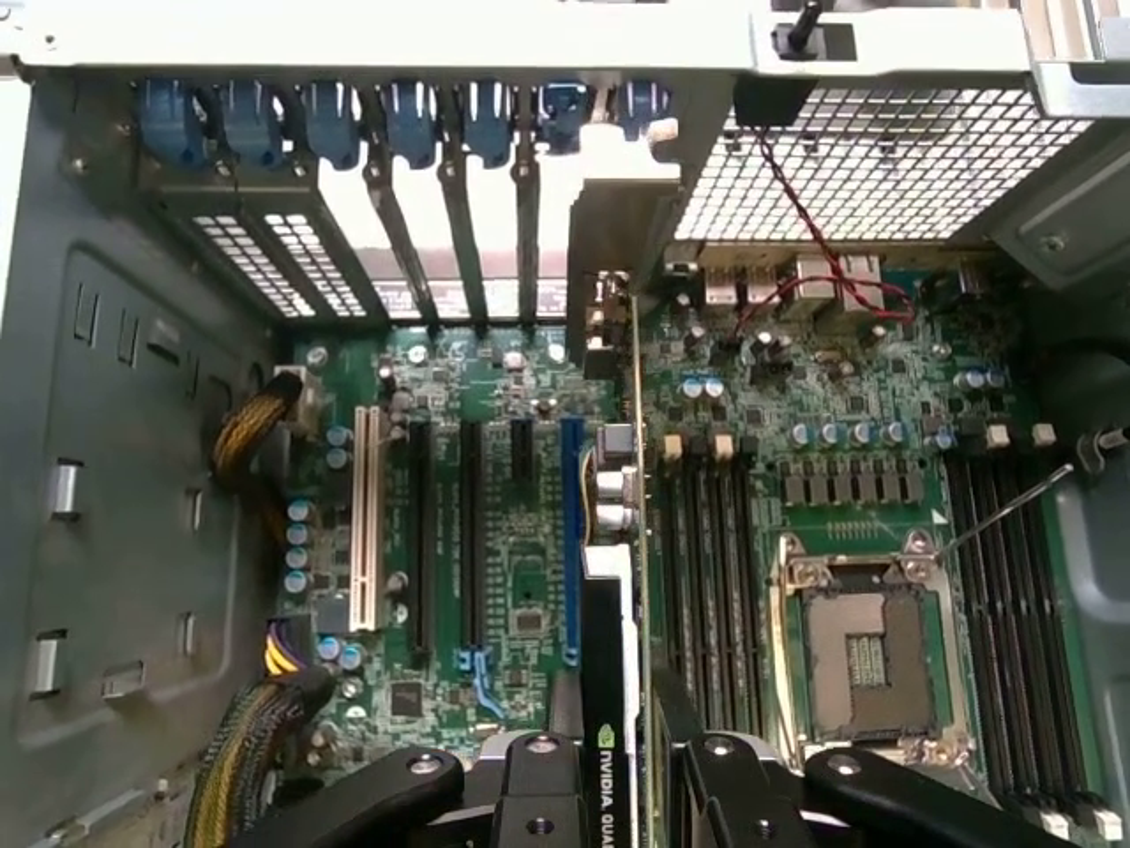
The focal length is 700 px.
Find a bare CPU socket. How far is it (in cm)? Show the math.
Position in the image: (864, 652)
Edges: (864, 592), (875, 741)
Span in pixels = sqrt((875 - 864)**2 + (741 - 592)**2) = 149 px
Physical span ~ 5.7 cm
Depth = focal length * physical span / span in pixels = 700 * 5.7 / 149 = 26.8 cm
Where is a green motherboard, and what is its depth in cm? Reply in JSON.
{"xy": [512, 583], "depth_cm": 27.6}
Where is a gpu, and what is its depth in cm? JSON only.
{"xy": [610, 679], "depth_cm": 12.1}
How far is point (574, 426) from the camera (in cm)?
28.7
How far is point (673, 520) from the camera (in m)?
0.282
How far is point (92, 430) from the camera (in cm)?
17.0
